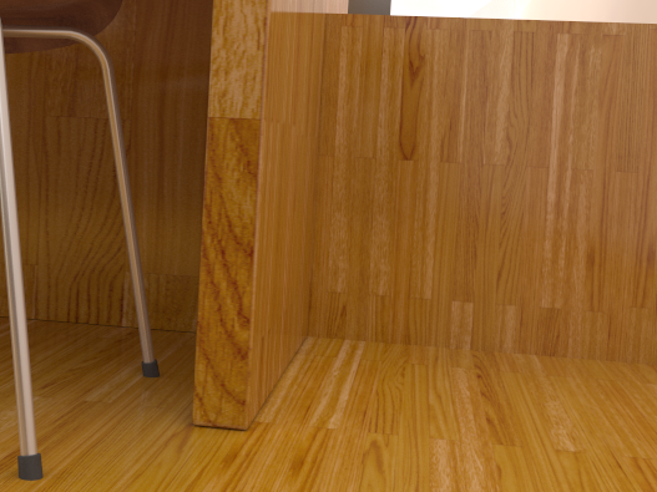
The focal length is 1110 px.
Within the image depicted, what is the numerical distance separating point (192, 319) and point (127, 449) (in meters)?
0.54

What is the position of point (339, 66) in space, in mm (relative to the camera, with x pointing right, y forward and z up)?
(14, 1404, 228)

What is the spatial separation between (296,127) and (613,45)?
17.9 inches

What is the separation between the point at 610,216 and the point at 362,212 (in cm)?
30

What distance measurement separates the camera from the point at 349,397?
1108 millimetres

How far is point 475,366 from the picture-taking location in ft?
4.31

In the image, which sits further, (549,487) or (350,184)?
(350,184)

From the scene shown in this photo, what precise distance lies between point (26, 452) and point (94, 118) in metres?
0.69

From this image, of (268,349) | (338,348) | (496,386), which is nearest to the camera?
(268,349)

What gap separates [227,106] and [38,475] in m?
0.34

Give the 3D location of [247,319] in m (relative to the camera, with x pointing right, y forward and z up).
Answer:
(-0.07, 0.94, -0.06)

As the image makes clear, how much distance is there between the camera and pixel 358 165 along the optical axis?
1.41 metres

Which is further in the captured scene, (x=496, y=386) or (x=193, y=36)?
(x=193, y=36)

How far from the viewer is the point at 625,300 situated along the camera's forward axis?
1399 mm

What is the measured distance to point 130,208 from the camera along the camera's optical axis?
111 cm

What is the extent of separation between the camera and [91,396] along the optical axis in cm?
104

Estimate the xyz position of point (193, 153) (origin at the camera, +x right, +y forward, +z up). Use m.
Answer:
(-0.17, 1.39, 0.12)

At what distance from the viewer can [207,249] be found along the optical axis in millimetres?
940

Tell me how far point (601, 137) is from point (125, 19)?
0.61 meters

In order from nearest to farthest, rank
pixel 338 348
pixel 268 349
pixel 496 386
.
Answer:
pixel 268 349
pixel 496 386
pixel 338 348

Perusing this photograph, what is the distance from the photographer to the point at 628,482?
89cm

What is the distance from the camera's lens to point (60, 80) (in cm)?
140

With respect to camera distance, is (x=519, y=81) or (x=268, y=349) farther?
(x=519, y=81)
